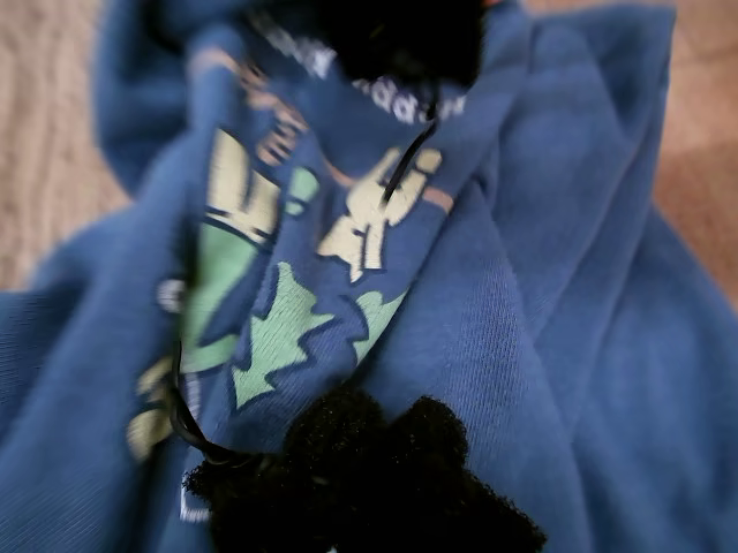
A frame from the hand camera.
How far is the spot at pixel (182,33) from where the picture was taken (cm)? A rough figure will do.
14 centimetres.
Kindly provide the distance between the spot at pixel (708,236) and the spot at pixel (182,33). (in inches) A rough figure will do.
I'd say 9 inches.
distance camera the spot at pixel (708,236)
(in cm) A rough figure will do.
Maybe 17 centimetres.
